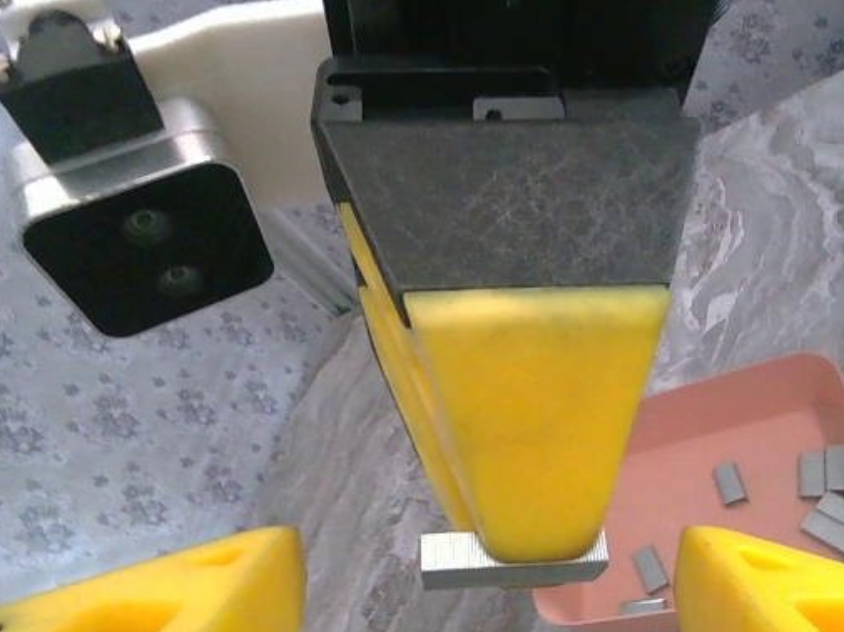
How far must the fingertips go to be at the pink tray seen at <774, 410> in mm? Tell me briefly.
About 339 mm from the pink tray seen at <774, 410>.
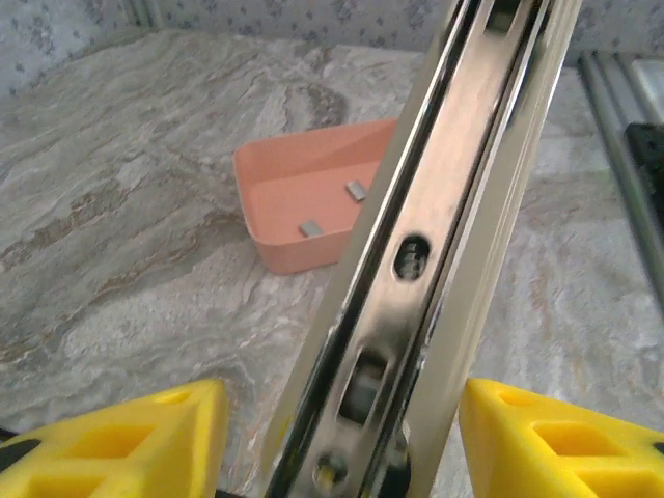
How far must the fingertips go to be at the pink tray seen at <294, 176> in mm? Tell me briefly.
About 326 mm from the pink tray seen at <294, 176>.
